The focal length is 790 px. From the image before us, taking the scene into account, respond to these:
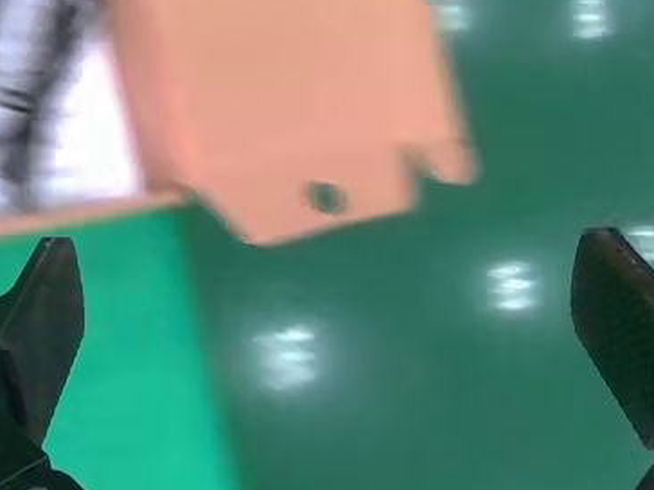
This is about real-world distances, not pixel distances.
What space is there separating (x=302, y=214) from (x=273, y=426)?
0.462 ft

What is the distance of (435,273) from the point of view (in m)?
0.64

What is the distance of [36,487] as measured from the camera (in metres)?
0.08

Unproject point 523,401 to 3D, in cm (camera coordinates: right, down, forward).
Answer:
(16.7, 13.3, 68.9)

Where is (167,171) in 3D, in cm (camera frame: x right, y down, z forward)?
(-9.4, -4.3, 45.3)

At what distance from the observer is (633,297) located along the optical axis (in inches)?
5.12

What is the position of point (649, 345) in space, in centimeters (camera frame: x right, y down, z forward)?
(5.0, 1.5, 12.5)

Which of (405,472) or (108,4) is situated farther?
(405,472)

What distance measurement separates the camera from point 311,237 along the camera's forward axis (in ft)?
1.84

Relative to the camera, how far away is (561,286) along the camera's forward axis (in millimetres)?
754

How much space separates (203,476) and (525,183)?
42.3cm

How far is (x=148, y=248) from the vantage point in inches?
18.61

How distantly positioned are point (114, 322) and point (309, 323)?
0.15 m

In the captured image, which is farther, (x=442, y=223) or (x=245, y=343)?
(x=442, y=223)

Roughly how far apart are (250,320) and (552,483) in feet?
1.12

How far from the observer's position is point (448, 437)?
2.040 ft

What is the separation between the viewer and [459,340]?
64.8cm

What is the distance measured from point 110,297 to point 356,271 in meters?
0.20

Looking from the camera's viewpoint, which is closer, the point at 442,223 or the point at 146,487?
the point at 146,487

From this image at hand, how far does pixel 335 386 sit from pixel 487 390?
16.6 cm

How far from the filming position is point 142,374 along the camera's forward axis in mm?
458

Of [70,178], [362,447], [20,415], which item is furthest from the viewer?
[362,447]

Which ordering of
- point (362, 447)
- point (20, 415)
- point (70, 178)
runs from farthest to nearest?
point (362, 447) > point (70, 178) > point (20, 415)
